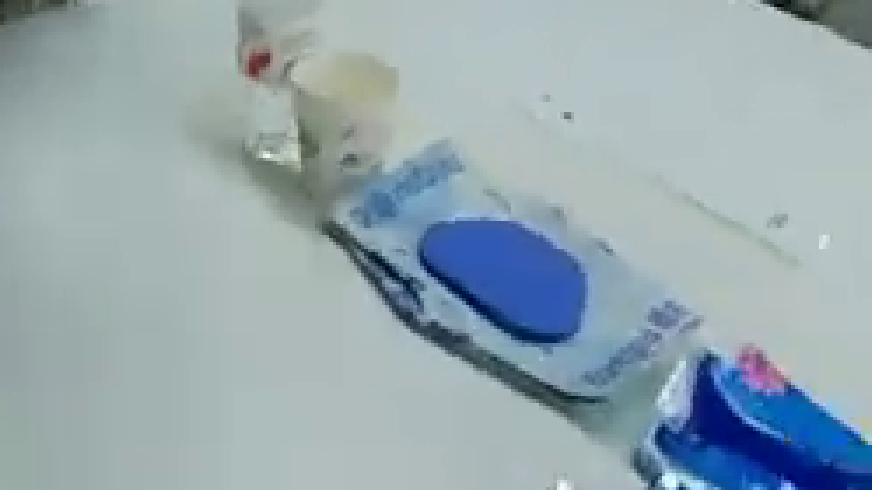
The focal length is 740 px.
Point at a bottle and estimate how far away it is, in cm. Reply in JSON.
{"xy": [278, 1], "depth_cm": 45.1}
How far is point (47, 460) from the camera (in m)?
0.29
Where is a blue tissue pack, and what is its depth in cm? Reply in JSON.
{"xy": [464, 257], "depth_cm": 43.3}
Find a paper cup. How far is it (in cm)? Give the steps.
Pixel: (341, 89)
Opposite edges: (340, 53), (357, 181)
Size in pixels = sqrt((357 - 340)^2 + (181 - 53)^2) = 129 px
Actual size ≈ 8.6 cm
Depth = focal length * actual size / size in pixels = 740 * 8.6 / 129 = 49.3 cm
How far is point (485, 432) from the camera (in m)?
0.34
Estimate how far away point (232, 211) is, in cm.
46.5
